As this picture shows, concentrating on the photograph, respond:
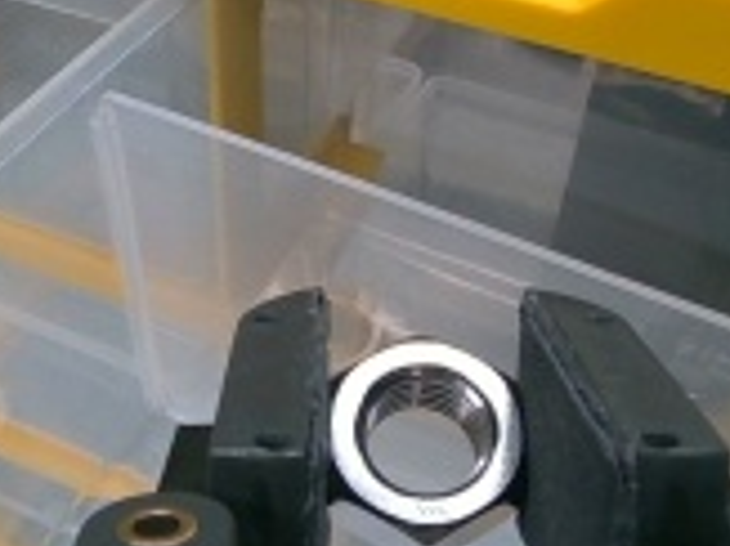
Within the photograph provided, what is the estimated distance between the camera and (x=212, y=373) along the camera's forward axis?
169 millimetres

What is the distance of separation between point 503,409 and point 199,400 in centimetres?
8.6

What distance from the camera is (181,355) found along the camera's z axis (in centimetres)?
16.9

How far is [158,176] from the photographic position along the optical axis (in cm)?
14.1

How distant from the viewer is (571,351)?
0.297 ft

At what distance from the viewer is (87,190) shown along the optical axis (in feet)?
0.474

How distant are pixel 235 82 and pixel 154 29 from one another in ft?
0.107

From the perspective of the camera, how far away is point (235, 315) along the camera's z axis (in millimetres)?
155

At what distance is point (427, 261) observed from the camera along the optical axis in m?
0.119

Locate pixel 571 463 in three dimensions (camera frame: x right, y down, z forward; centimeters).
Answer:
(1.8, 1.7, 8.6)

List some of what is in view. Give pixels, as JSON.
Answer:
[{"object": "steel hex nut", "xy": [418, 445]}]

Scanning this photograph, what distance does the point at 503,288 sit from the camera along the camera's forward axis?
0.362 ft

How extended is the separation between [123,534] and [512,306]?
0.058m

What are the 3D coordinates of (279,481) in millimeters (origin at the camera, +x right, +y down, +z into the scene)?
(-7, 16, 76)
